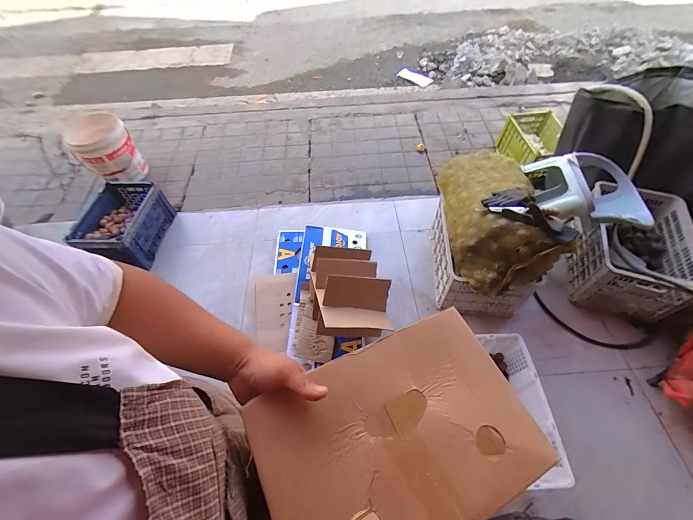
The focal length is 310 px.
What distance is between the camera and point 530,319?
5.330 ft

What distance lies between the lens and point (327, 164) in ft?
7.672

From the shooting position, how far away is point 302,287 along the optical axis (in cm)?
152.9

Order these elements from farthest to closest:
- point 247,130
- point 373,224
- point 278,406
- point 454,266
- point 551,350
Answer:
point 247,130 > point 373,224 > point 551,350 > point 454,266 > point 278,406

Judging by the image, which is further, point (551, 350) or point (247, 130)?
point (247, 130)

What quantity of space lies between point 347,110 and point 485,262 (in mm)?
1980

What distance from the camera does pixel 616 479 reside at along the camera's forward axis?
1159 millimetres

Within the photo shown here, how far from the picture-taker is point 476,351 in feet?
1.452

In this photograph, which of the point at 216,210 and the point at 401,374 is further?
the point at 216,210

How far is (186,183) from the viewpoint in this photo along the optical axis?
7.725 feet

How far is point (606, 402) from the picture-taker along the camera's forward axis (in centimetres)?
129.8

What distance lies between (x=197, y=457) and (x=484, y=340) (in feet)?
4.192

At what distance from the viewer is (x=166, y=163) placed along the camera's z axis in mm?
2487

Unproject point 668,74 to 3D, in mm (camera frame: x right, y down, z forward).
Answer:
(1726, -995, 1671)

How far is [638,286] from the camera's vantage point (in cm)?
132.4

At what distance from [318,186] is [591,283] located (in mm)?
1683

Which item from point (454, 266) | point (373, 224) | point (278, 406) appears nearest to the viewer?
point (278, 406)

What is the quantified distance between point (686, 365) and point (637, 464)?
16.59 inches

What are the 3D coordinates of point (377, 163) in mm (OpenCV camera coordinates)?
(229, -718, 2327)

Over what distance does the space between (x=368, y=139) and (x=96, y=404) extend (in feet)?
8.107

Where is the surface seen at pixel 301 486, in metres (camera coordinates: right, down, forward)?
(-0.046, 0.232, 0.319)

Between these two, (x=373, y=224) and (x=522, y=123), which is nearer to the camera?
(x=373, y=224)

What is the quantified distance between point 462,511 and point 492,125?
2.660 meters
